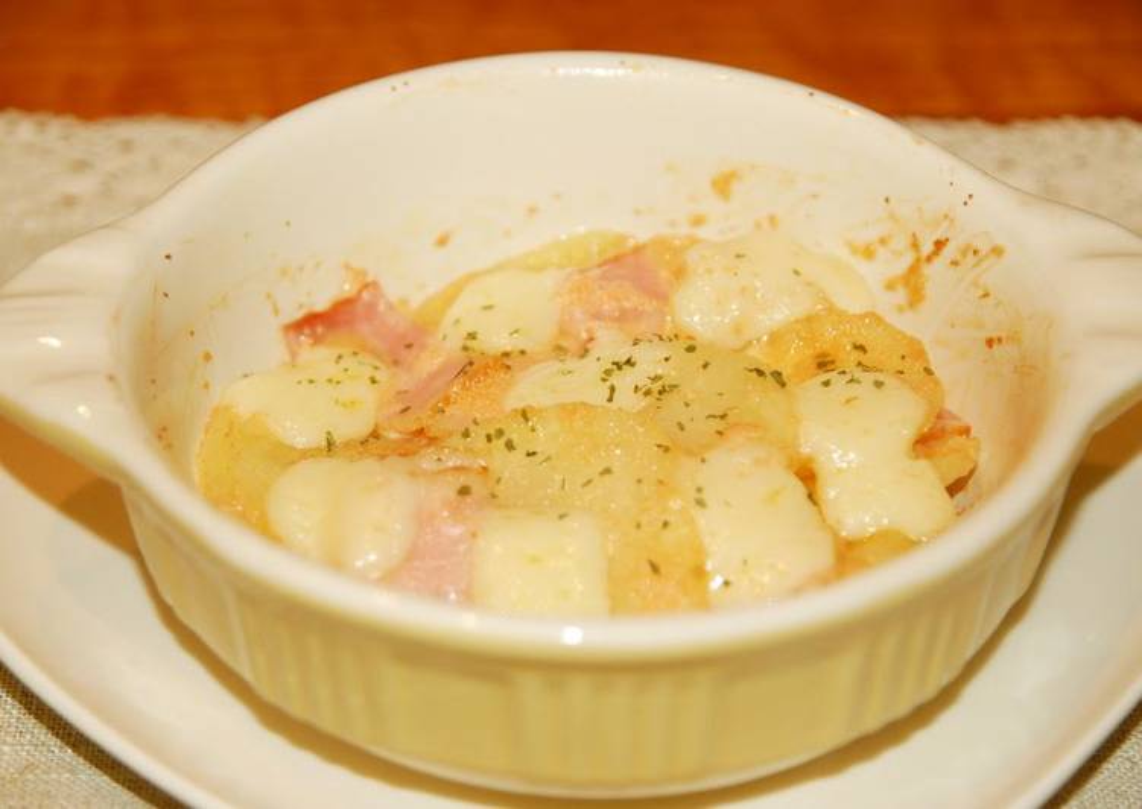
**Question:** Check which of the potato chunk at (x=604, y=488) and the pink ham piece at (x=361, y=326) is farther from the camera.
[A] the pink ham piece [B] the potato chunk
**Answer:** A

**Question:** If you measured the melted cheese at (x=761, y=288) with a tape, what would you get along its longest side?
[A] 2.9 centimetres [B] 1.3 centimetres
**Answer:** A

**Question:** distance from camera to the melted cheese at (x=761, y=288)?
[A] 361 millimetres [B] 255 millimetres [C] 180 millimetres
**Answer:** A

